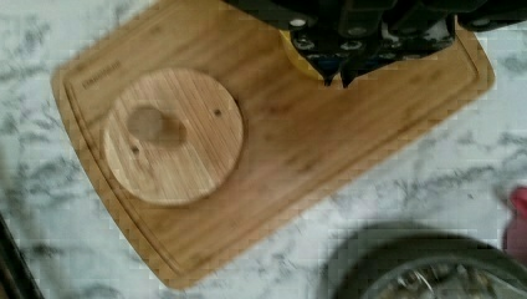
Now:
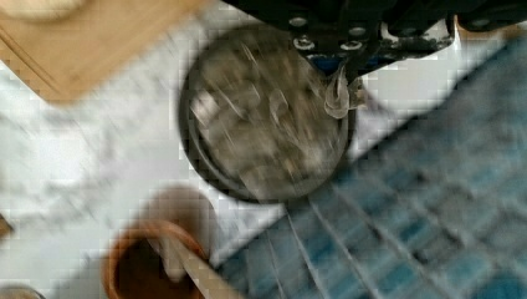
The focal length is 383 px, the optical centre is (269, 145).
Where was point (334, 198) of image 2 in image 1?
out of view
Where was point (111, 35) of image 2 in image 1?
[237, 216]
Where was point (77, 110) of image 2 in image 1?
[195, 293]
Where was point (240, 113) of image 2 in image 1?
out of view
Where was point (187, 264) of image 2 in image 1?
out of view
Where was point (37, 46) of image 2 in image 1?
[163, 227]
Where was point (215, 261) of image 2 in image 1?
out of view
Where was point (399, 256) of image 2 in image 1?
out of view
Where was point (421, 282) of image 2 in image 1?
out of view
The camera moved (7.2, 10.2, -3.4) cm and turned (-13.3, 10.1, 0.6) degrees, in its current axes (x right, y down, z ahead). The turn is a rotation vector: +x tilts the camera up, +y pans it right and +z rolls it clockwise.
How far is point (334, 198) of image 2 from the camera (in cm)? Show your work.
Same point in image 1: out of view, so can't triangulate
Depth by eye: about 43.2 cm
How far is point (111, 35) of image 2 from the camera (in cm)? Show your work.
Same point in image 1: (237, 216)
Lens distortion: small
Without the rotation = (237, 216) rotated by (13.3, -10.1, -0.6) degrees = (168, 128)
Shift in y = 128 - 35 = 93 px
Pixels from centre = 128 - 145 = -17 px
Depth = (focal length * move down - pixels from centre * move ahead) / shift = (383 * 10.2 - (-17) * (-3.4)) / 93 = (3906.6 - 57.8) / 93 = 3848.8 / 93 = 41.4 cm
